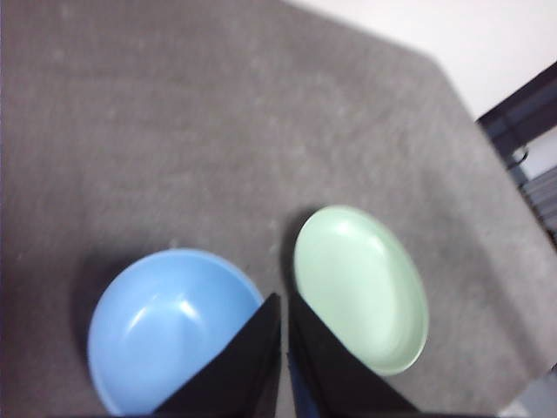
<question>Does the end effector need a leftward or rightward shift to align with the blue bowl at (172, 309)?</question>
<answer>Left.</answer>
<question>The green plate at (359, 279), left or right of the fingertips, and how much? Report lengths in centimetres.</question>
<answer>Right 9.1 cm.</answer>
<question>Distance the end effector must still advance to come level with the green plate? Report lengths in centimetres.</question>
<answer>32.6 cm.</answer>
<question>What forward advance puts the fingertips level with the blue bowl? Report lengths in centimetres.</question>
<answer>18.1 cm.</answer>
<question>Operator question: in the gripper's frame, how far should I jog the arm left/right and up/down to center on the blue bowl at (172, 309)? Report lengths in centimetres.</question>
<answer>Left 9.7 cm / down 12.7 cm.</answer>
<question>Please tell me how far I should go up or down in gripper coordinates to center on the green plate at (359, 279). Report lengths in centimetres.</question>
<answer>Down 18.2 cm.</answer>
